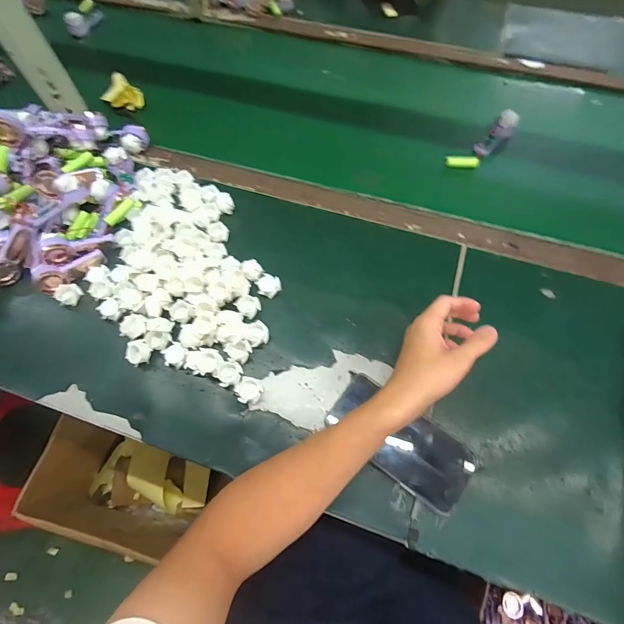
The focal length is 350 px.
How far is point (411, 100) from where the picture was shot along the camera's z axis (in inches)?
27.48

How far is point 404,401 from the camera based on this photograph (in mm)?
325

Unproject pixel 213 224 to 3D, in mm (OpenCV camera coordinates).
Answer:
(-149, -132, 528)

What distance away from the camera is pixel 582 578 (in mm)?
356

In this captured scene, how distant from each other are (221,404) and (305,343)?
0.129m

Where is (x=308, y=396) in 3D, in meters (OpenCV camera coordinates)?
(-0.004, 0.105, 0.438)

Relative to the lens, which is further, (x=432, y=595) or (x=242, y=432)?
(x=432, y=595)

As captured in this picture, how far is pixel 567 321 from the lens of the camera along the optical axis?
47.1cm

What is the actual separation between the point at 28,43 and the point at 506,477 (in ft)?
2.728

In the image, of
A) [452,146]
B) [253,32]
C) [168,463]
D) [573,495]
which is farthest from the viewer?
[168,463]

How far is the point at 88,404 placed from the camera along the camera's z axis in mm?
441

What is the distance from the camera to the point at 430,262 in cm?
56.1

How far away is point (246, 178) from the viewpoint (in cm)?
59.5

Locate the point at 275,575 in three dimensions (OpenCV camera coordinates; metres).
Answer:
(-0.050, 0.361, 0.480)

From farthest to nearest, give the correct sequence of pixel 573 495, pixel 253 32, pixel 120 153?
pixel 253 32
pixel 120 153
pixel 573 495

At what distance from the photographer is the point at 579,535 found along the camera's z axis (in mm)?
373

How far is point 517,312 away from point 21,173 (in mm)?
740

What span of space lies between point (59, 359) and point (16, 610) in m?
1.019

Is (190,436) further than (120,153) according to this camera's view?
No

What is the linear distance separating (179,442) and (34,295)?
301 mm

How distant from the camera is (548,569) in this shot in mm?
362

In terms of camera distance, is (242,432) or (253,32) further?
(253,32)

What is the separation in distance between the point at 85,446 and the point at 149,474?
18.1 cm
